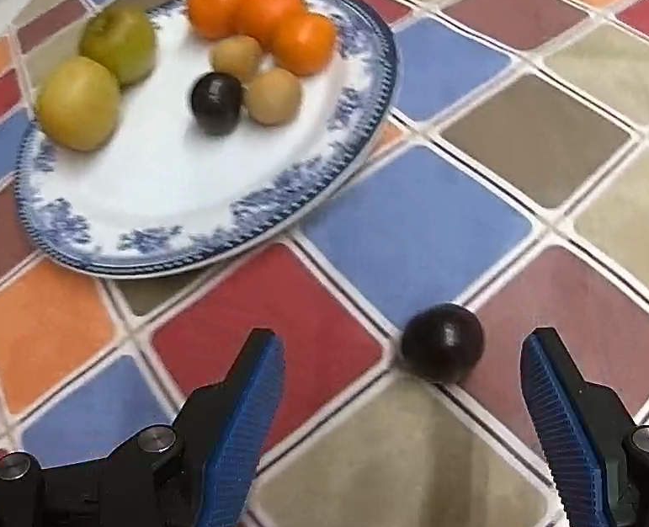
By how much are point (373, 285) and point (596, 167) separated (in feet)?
0.359

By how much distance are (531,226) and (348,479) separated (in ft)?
0.383

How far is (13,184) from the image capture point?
0.268 metres

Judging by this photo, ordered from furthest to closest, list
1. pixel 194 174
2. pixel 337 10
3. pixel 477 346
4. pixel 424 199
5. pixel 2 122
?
pixel 2 122 → pixel 337 10 → pixel 194 174 → pixel 424 199 → pixel 477 346

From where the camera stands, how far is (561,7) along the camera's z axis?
26.1cm

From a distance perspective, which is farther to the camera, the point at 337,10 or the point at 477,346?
the point at 337,10

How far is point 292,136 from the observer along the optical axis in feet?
0.770

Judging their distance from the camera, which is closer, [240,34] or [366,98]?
[366,98]

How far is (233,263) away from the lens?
0.685 ft

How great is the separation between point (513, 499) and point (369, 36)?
0.734ft

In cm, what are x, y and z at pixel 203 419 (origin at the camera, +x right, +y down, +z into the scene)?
(-2.3, 2.9, 9.1)

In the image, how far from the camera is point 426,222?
0.201m

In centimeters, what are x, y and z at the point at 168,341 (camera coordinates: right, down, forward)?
(-6.1, 3.1, 19.6)

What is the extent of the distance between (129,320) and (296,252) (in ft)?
0.249

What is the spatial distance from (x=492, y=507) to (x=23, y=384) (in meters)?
0.192

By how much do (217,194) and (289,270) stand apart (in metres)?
0.052

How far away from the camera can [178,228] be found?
21.1 centimetres

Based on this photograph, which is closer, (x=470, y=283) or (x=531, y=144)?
(x=470, y=283)

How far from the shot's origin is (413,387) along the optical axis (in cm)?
16.9

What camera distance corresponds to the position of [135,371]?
0.631 feet

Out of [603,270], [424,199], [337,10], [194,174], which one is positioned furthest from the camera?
[337,10]

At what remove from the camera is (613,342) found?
16.1 cm

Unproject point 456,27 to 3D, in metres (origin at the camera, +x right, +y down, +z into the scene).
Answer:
(0.072, -0.133, 0.264)
